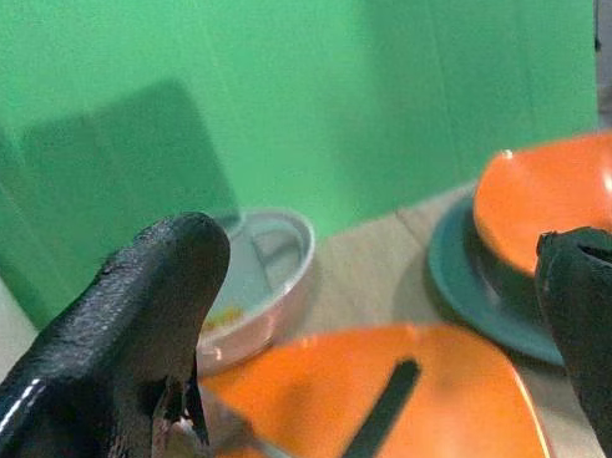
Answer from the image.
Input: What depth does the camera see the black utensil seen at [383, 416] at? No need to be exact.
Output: Around 0.26 m.
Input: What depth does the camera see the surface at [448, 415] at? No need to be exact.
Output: Around 0.24 m.
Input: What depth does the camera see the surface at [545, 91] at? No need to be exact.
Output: Around 0.46 m.
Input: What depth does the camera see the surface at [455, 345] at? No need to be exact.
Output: Around 0.27 m.
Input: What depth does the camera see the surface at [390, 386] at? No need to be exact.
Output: Around 0.27 m.
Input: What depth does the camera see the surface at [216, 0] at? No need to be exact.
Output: Around 0.36 m.
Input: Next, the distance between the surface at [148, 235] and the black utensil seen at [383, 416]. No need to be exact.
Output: It's about 0.20 m.
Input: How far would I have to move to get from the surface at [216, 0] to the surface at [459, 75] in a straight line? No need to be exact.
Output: Straight line: 0.21 m.
